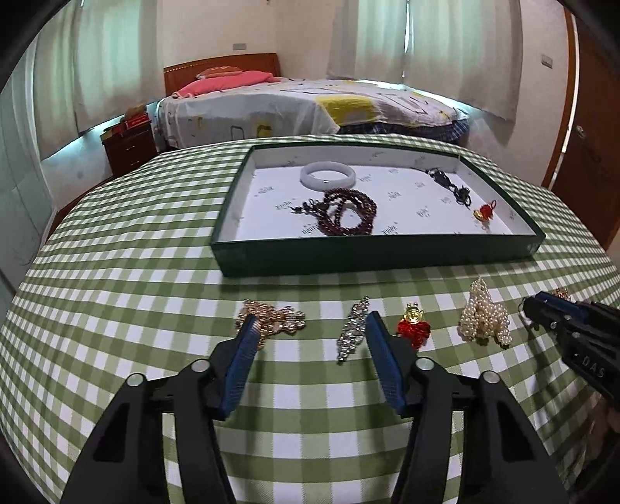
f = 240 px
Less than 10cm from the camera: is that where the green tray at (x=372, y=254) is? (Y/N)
N

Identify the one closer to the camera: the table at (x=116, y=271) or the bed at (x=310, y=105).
the table

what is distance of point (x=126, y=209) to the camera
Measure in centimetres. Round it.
approx. 26cm

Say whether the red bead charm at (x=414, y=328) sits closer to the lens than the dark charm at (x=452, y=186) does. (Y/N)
Y

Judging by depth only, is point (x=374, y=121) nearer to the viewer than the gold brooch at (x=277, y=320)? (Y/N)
N

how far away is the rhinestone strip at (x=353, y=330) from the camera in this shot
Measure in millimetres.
approx. 143mm

